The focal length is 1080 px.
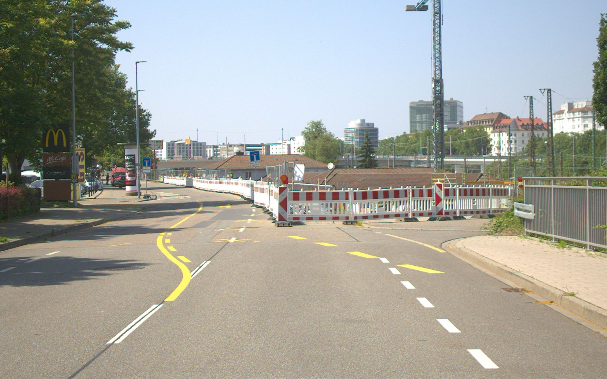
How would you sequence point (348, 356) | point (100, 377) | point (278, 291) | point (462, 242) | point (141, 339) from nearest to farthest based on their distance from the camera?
1. point (100, 377)
2. point (348, 356)
3. point (141, 339)
4. point (278, 291)
5. point (462, 242)

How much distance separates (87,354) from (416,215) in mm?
25066

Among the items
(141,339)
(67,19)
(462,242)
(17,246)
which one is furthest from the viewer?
(67,19)

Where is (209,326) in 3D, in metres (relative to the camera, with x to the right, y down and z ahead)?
(-0.93, 1.43, 11.01)

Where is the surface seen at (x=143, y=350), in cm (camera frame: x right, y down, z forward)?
(-139, 144, 954)

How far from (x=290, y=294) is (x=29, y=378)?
19.6 feet

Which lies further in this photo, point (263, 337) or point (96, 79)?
point (96, 79)

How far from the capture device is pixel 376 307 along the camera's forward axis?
499 inches

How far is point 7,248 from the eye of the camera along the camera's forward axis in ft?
78.8

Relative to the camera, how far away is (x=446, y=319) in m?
11.6

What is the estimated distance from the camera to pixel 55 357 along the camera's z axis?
30.4 feet

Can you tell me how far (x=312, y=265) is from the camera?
59.7ft

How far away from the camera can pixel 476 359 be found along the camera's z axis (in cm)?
892

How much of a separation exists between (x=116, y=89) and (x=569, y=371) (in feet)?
179

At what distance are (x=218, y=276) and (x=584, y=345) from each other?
24.8 ft

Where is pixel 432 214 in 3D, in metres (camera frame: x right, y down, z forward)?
(4.16, 0.92, 34.38)

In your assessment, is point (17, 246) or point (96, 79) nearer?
point (17, 246)

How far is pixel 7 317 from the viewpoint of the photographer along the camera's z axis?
475 inches

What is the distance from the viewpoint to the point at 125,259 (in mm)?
19887

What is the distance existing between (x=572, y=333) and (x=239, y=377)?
12.7 feet

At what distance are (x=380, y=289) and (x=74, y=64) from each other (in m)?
45.2

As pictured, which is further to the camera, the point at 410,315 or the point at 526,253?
the point at 526,253

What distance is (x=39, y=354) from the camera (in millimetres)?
9424
